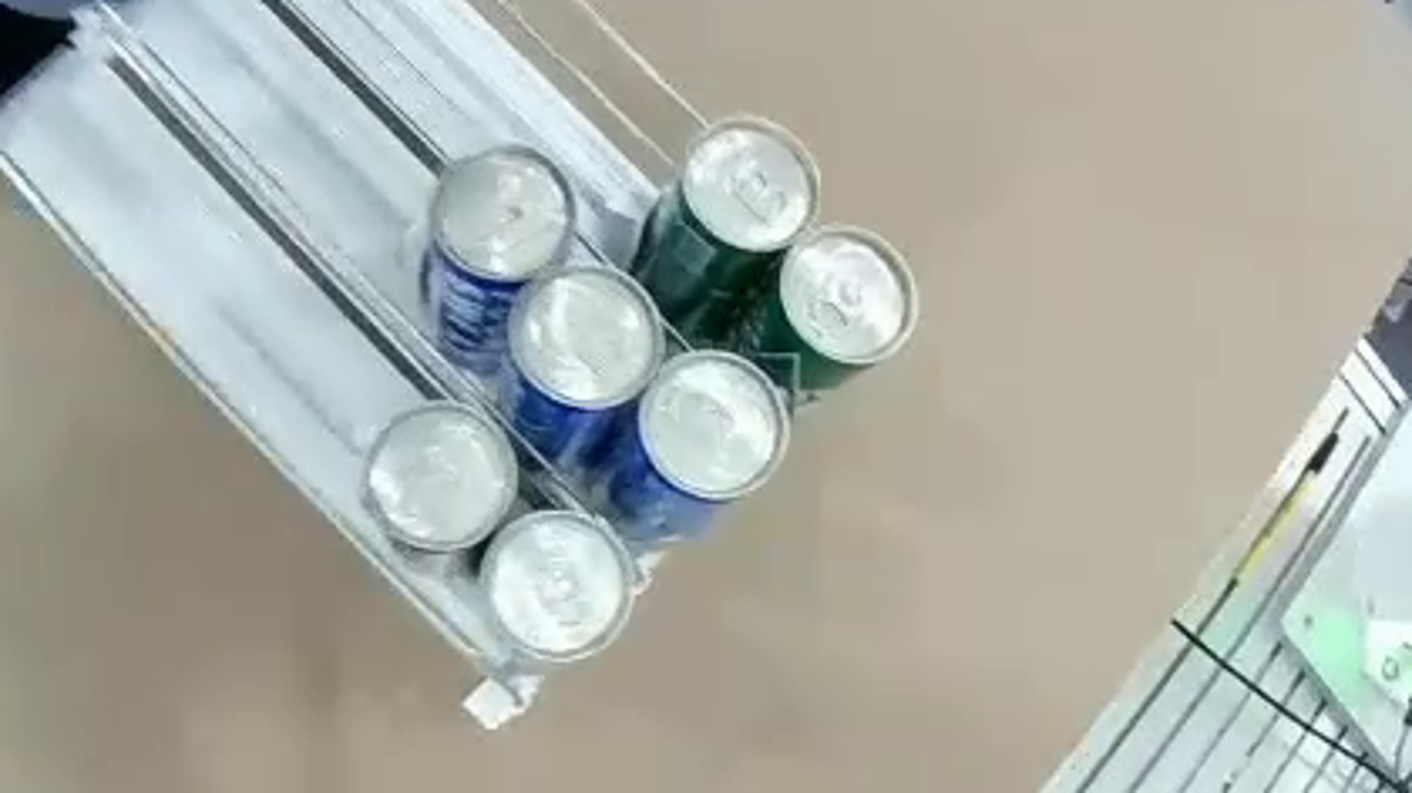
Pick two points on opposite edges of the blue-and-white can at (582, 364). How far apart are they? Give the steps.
Actual span ≈ 5.1 cm
Edge pixels: (513, 307), (627, 401)
Span in pixels = √((627 − 513)² + (401 − 307)²) = 148 px
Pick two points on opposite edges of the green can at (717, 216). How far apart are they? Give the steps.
Actual span ≈ 4.5 cm
Edge pixels: (677, 181), (771, 263)
Span in pixels = √((771 − 677)² + (263 − 181)²) = 125 px
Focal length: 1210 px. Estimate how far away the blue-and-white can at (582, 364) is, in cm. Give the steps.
Depth = focal length × actual span ÷ span in pixels = 1210 × 5.1 ÷ 148 = 41.7 cm
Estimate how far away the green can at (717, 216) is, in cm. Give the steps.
Depth = focal length × actual span ÷ span in pixels = 1210 × 4.5 ÷ 125 = 43.6 cm
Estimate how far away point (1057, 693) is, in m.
0.585
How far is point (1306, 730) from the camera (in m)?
0.748
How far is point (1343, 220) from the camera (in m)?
0.660
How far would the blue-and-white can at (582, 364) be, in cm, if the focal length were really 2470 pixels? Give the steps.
Depth = focal length × actual span ÷ span in pixels = 2470 × 5.1 ÷ 148 = 85.1 cm
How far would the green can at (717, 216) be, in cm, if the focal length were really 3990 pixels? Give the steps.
Depth = focal length × actual span ÷ span in pixels = 3990 × 4.5 ÷ 125 = 143.6 cm
